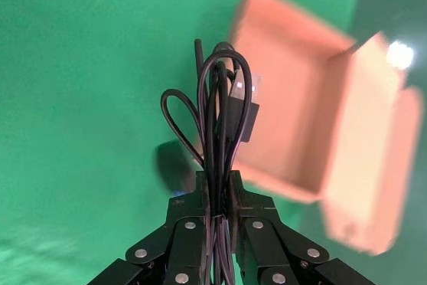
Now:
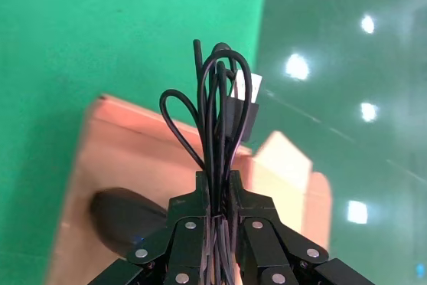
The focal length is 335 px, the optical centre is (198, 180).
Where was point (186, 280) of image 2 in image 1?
on the gripper
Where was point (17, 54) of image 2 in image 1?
out of view
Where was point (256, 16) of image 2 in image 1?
out of view
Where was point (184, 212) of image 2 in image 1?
on the gripper
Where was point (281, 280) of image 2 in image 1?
on the gripper
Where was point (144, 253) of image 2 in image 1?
on the gripper
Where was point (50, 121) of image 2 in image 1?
[212, 14]
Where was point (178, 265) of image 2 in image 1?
on the gripper
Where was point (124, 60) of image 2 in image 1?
out of view
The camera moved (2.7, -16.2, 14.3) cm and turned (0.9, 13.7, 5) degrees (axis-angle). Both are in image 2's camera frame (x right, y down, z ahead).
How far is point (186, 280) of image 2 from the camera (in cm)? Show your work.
Match in image 1: it moves with the camera, so can't triangulate
Depth by eye ~ 8.7 cm
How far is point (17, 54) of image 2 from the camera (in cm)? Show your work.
Match in image 1: out of view, so can't triangulate
Depth by eye ~ 29.4 cm
